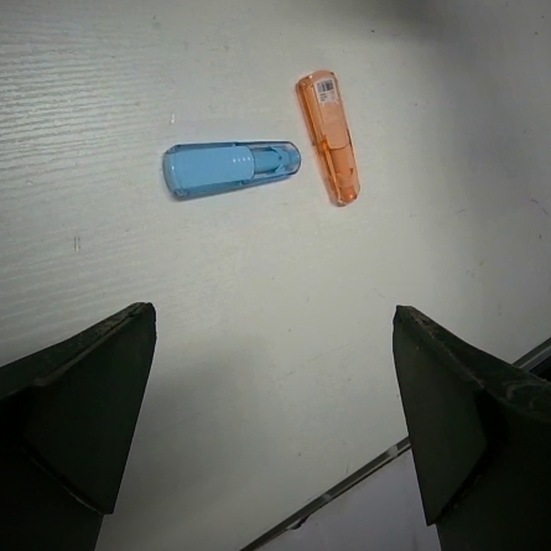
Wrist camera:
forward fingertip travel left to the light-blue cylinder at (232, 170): 12.7 centimetres
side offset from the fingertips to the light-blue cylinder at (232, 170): 2.7 centimetres to the left
